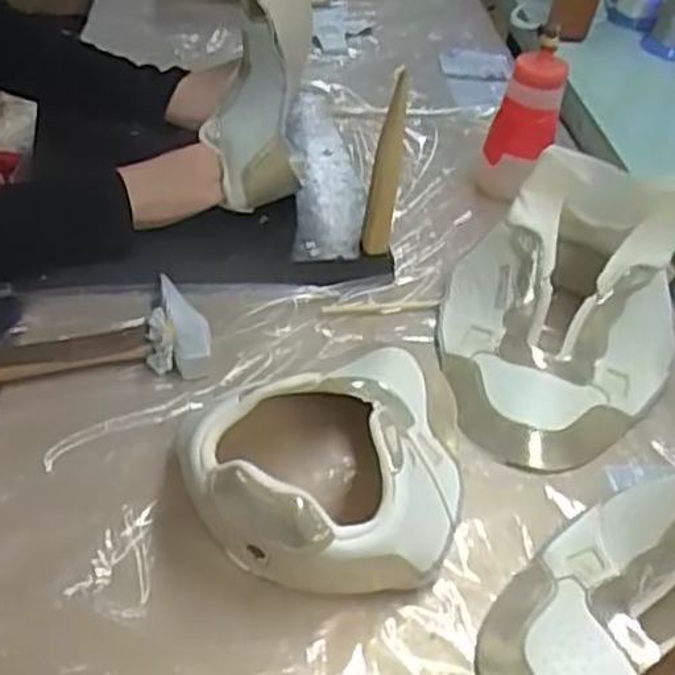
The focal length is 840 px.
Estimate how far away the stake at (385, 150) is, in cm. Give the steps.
Edges: (404, 66), (372, 256)
Actual span ≈ 14.8 cm
Apparent span = sqrt((404 - 372)^2 + (256 - 66)^2) = 193 px
Depth = focal length * actual span / apparent span = 840 * 14.8 / 193 = 64.4 cm
